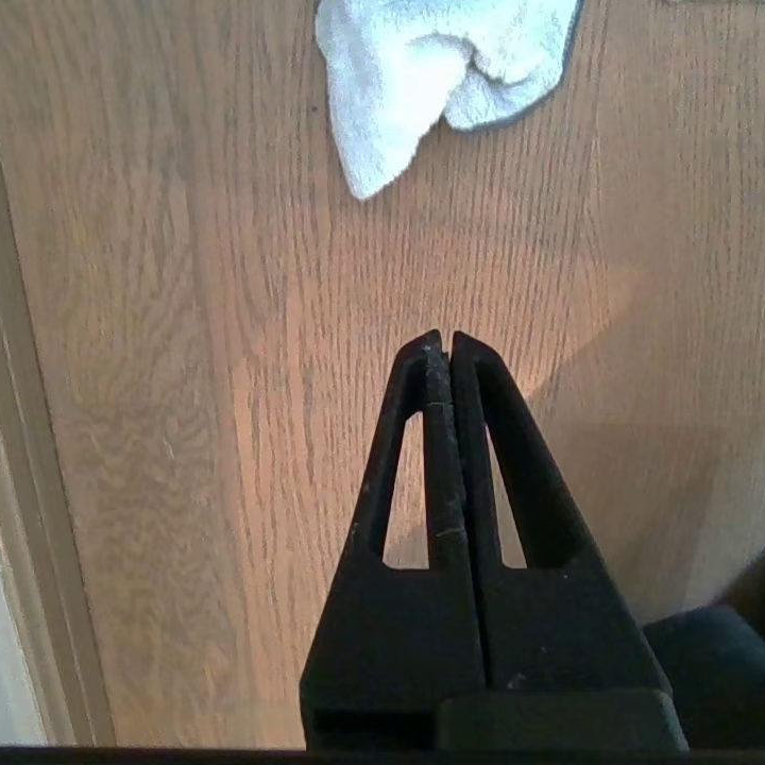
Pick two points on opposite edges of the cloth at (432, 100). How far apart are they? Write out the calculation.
Physical size ≈ 12.9 cm
Opposite edges: (327, 100), (542, 100)
Size in the image = 542 - 327 = 215 px
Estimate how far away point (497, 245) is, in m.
0.46
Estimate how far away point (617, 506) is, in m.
0.54
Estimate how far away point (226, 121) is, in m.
0.43
